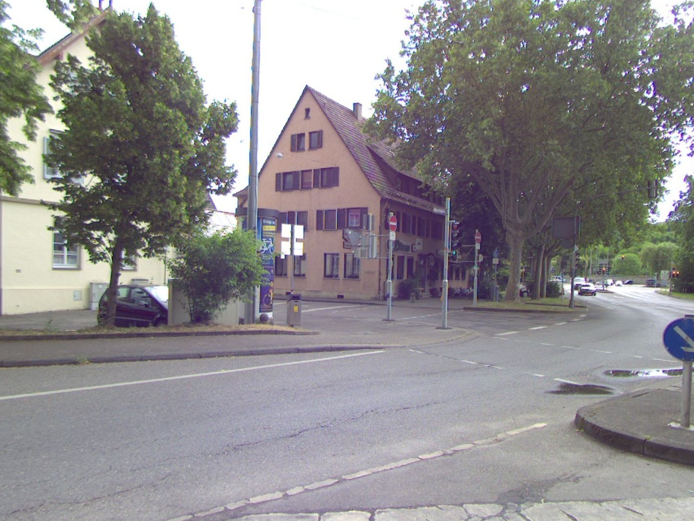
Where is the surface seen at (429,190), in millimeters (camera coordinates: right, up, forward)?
(6869, 5602, 42679)

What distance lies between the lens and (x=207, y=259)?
11675mm

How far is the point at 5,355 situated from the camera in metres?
7.43

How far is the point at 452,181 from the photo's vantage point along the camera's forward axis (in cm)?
3422

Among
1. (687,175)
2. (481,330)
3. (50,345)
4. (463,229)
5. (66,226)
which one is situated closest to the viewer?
(50,345)

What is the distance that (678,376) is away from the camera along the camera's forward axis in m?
8.16

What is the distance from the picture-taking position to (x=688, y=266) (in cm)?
8235

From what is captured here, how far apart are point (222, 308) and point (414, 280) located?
79.9 feet

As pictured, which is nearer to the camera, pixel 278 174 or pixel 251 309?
pixel 251 309

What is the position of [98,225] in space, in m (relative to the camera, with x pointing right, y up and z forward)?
(-4.99, 0.67, 9.84)

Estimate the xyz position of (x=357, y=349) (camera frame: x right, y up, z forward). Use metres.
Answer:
(0.20, -1.76, 10.26)

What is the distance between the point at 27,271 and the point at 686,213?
272 ft

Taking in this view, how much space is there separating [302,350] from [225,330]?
7.92 feet

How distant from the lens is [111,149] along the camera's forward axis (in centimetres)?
987

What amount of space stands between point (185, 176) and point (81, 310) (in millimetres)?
12177

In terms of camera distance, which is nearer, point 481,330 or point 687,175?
point 481,330

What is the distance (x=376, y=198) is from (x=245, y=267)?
829 inches

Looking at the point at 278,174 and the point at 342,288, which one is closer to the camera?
the point at 342,288

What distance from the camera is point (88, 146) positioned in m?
9.82

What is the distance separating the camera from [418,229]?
3867 cm

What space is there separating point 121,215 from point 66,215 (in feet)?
3.90

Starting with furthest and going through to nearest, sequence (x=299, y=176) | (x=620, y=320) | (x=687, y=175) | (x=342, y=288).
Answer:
(x=687, y=175), (x=299, y=176), (x=342, y=288), (x=620, y=320)

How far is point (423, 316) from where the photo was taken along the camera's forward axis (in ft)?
67.2
